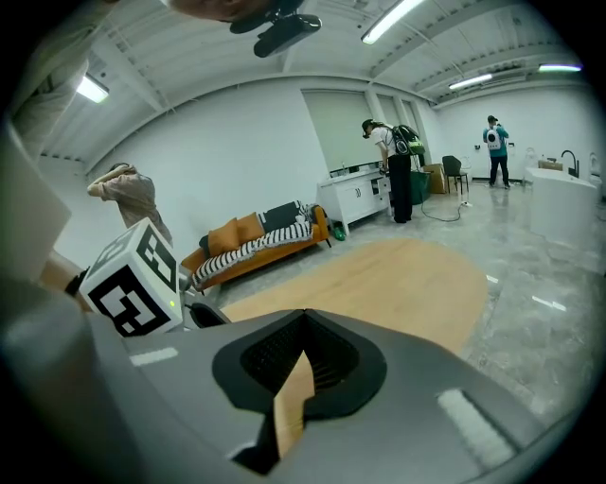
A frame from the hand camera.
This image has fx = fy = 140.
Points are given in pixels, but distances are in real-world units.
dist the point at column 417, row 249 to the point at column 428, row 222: 1.56 metres
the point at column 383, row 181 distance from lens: 1.82 metres
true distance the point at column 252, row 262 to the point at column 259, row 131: 1.81 metres
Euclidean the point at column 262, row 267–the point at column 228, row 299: 0.58 metres
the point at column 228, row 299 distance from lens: 1.32 metres
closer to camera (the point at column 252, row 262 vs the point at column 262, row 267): the point at column 252, row 262
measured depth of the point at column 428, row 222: 1.47 metres
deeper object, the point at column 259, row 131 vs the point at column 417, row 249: the point at column 259, row 131
